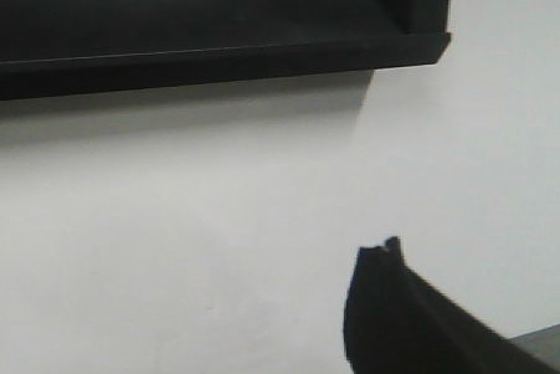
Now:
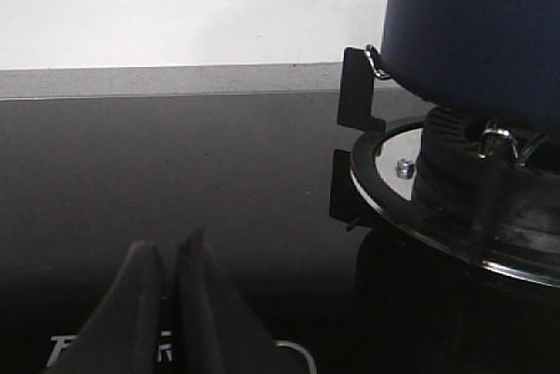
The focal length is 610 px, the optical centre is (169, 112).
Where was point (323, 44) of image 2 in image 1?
out of view
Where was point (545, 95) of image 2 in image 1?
out of view
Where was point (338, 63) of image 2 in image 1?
out of view
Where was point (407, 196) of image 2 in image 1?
out of view
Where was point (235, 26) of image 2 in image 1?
out of view
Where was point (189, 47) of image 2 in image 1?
out of view
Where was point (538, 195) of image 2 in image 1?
out of view
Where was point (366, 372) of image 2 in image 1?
out of view
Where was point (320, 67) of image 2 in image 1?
out of view
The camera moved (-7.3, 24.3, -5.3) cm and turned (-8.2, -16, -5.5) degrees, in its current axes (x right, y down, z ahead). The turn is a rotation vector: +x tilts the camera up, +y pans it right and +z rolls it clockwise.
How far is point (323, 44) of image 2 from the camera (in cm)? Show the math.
In image 1: out of view, so can't triangulate
Estimated depth ≈ 56.1 cm
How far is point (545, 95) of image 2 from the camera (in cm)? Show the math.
In image 1: out of view, so can't triangulate
Estimated depth ≈ 23.9 cm
